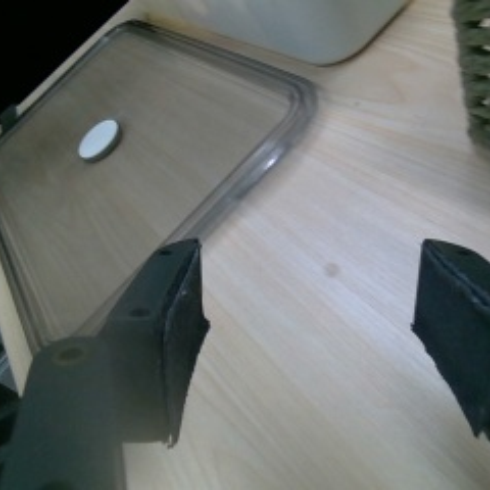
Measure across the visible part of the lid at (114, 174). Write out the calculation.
Physical size ≈ 20.3 cm
Opposite edges: (8, 276), (238, 55)
Size in the image = √((238 - 8)² + (276 - 55)²) = 319 px
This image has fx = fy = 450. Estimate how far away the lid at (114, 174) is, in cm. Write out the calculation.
Distance from the camera = focal length · physical size / size in the image = 450 · 20.3 / 319 = 28.6 cm
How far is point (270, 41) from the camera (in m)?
0.266
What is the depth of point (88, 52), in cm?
42.0
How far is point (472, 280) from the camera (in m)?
0.081
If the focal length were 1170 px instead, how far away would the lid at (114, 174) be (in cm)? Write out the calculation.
Distance from the camera = focal length · physical size / size in the image = 1170 · 20.3 / 319 = 74.5 cm
